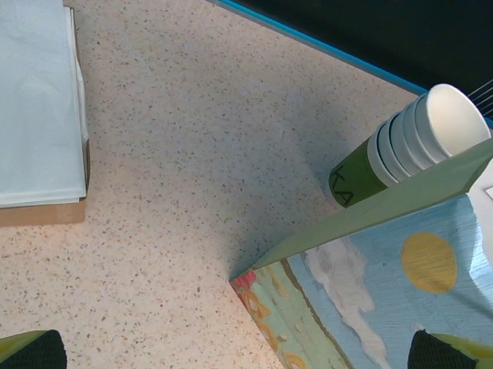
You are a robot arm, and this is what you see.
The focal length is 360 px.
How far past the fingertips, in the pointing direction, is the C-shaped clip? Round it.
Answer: Not in view.
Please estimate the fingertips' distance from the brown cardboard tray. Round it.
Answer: 11 in.
